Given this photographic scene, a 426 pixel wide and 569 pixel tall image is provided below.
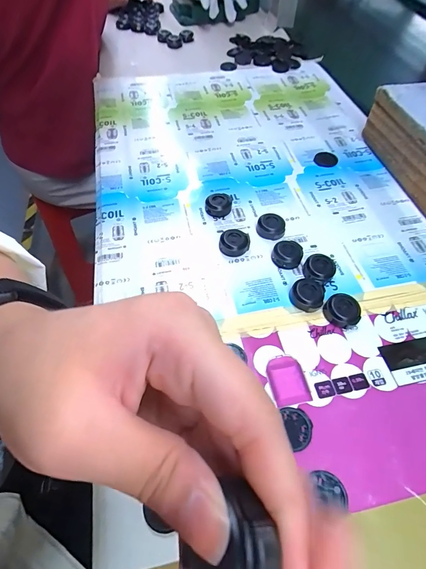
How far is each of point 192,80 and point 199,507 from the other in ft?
2.035

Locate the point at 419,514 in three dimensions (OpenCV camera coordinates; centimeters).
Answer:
(13.3, 14.8, 20.2)

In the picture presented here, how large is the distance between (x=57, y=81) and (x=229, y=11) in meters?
0.448

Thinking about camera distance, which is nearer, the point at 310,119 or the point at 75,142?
the point at 310,119

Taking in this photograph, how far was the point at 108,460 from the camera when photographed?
79 mm

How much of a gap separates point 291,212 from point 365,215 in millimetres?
84

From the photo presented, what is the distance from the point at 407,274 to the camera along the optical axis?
0.309 m

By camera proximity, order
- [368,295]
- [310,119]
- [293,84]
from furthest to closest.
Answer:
[293,84] > [310,119] > [368,295]

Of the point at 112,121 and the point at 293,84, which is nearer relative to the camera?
the point at 112,121

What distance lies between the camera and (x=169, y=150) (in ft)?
1.416

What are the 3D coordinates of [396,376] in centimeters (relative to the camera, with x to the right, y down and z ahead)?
(14.7, 7.4, 25.2)

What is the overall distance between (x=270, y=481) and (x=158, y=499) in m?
0.029

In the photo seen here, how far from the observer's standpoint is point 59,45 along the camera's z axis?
50.0 cm

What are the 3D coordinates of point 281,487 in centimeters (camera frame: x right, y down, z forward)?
(1.6, 4.9, 7.5)

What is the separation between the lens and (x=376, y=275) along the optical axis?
0.309 m

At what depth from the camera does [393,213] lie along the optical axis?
0.355 m

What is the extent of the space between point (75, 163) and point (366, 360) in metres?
0.657

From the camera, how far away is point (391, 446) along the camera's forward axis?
0.225 meters

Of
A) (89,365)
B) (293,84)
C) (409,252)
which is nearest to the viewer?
(89,365)

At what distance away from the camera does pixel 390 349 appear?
264 millimetres

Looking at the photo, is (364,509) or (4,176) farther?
(4,176)

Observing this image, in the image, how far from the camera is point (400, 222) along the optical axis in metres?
0.347

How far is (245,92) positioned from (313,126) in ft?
0.447
